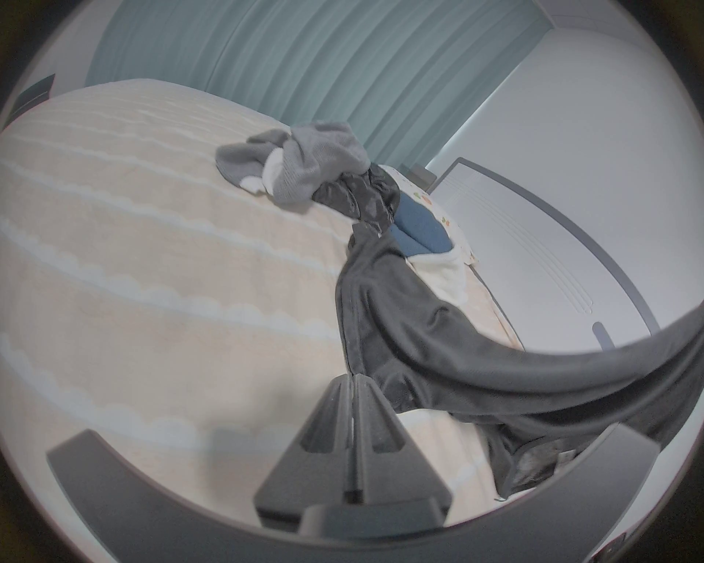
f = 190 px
Prompt: In the actual world, the spot at pixel 195,192 is how far from the spot at pixel 451,208 in cm? Number only.
Response: 112

Prompt: Depth of the spot at pixel 195,192 from the viewer in cm? Number only.
Response: 15

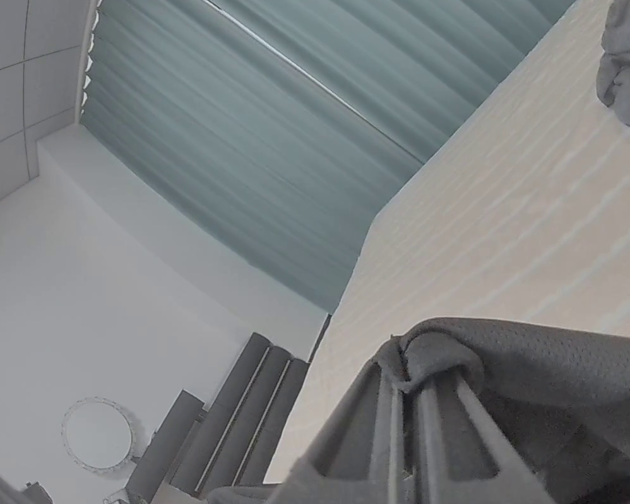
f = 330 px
Prompt: In the actual world, the spot at pixel 221,104 is how far from the spot at pixel 302,12 in cm? Number only.
Response: 79

Prompt: Depth of the spot at pixel 182,186 from the viewer in cm? Number only.
Response: 253

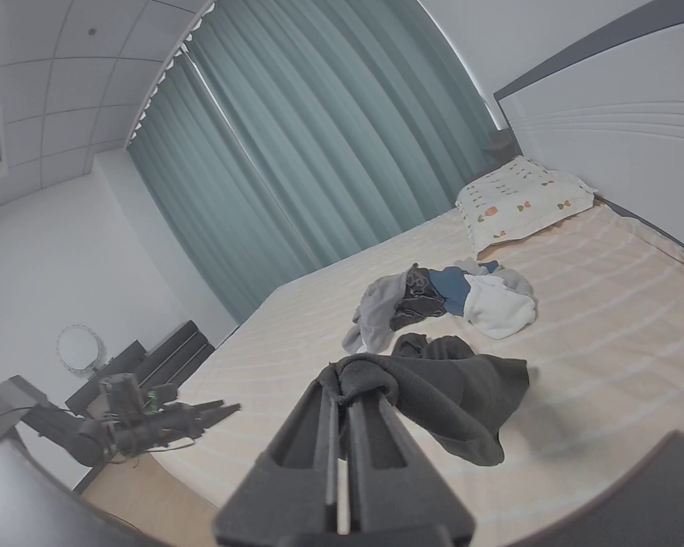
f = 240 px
Prompt: In the actual world, the spot at pixel 526,75 is how far from the spot at pixel 415,244 in cm? Number only.
Response: 85

Prompt: Depth of the spot at pixel 161,158 from the viewer in cm? Number only.
Response: 209

